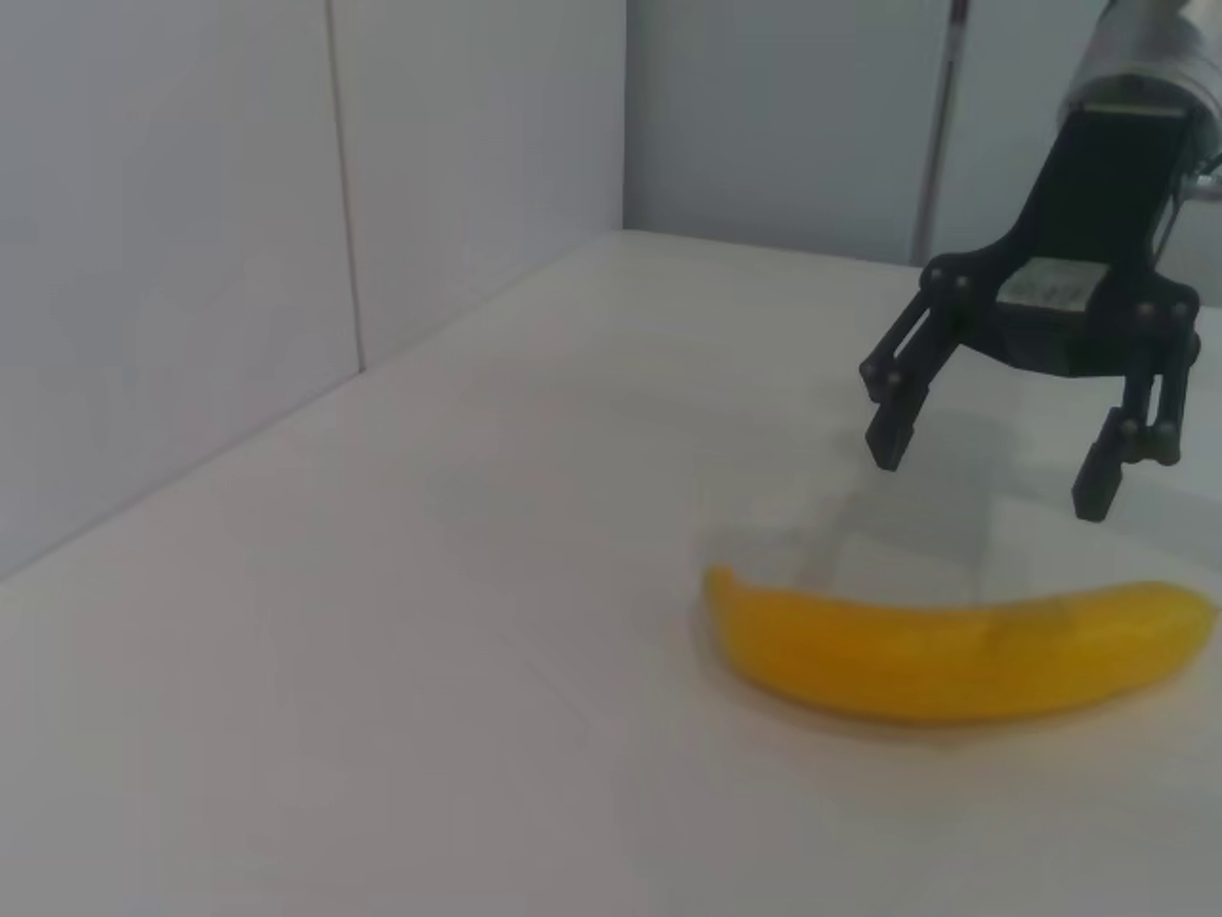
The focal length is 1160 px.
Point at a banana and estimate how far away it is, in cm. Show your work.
Position in the image: (953, 656)
Opposite edges: (719, 643), (1192, 658)
Size in the image = √((1192 − 719)² + (658 − 643)²) = 473 px
Actual size ≈ 16.6 cm
Depth = focal length × actual size / size in the image = 1160 × 16.6 / 473 = 40.7 cm
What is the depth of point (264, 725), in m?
0.388
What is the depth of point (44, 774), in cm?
36.7
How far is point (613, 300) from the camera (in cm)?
77.7
